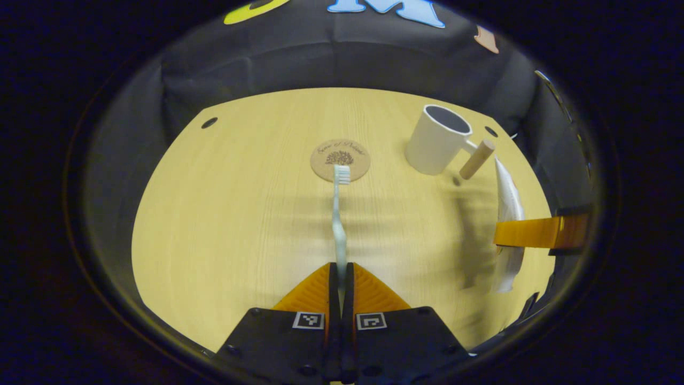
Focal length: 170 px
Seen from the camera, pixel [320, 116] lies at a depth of 32 cm.
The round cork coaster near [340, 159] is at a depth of 25 cm.
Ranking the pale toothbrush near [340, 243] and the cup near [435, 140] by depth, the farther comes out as the cup.
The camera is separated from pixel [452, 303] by 14 cm.
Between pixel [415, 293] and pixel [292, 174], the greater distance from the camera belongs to pixel [292, 174].
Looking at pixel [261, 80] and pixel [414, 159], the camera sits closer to pixel [414, 159].
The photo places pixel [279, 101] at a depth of 36 cm.
